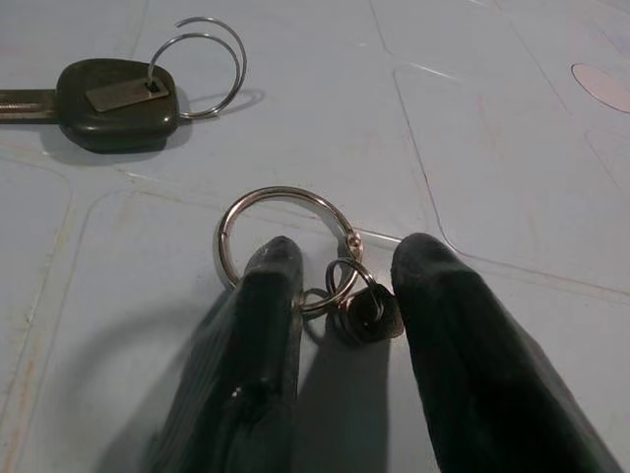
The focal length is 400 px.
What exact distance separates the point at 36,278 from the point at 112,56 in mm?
84

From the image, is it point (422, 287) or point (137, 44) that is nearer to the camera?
point (422, 287)

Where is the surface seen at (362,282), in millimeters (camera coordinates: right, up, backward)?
(15, -16, -124)

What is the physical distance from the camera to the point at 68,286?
95 millimetres

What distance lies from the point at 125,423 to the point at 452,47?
0.758ft

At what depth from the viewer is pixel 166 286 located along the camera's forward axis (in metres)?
0.103

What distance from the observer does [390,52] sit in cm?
19.7

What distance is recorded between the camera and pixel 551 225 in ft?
0.518

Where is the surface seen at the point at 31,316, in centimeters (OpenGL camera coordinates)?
(-6.3, -1.9, -8.9)

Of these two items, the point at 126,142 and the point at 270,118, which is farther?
the point at 270,118

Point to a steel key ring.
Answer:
[286, 192]

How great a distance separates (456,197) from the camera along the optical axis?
0.149 m

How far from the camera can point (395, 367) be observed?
108 mm

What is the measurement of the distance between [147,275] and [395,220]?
7.7cm

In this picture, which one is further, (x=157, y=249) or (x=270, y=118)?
(x=270, y=118)

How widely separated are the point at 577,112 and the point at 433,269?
21.0cm

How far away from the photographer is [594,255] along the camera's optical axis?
0.156 meters

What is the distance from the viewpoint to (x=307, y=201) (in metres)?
0.137
